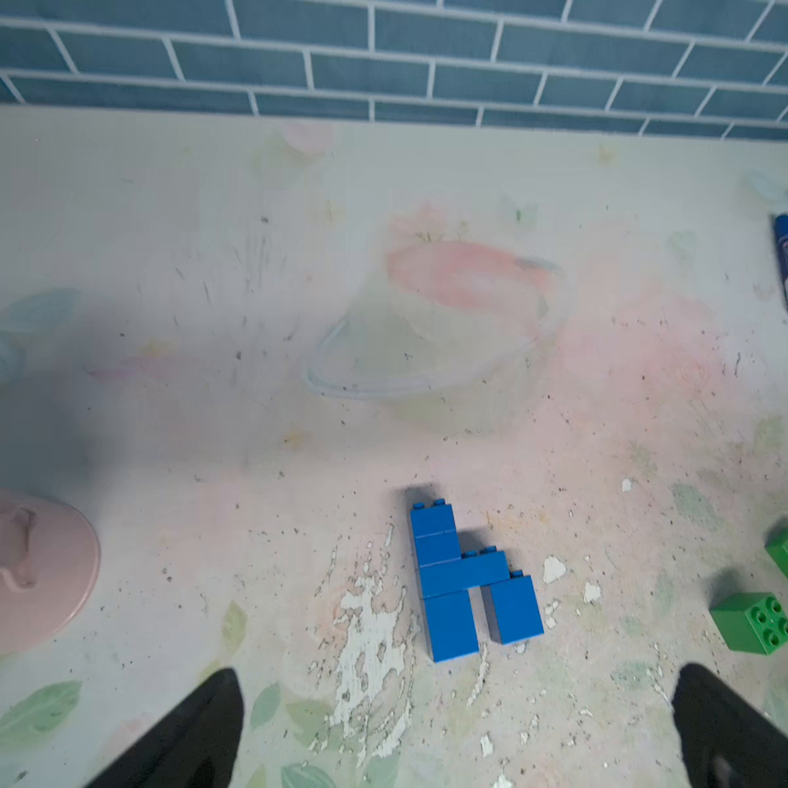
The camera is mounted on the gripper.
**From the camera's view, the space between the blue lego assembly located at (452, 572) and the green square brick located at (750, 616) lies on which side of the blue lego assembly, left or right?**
Right

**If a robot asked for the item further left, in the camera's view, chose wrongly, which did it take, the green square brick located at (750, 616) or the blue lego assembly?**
The green square brick

